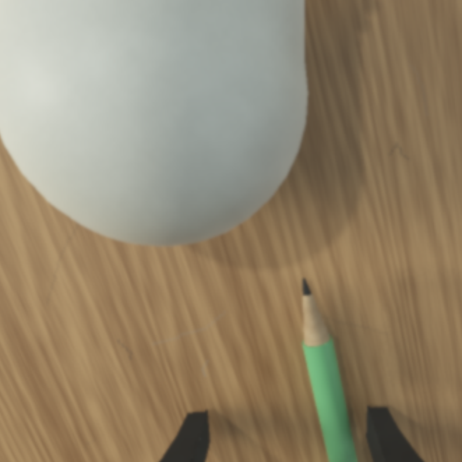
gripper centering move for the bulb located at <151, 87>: left by 2 cm, then up by 8 cm
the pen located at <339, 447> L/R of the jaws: right
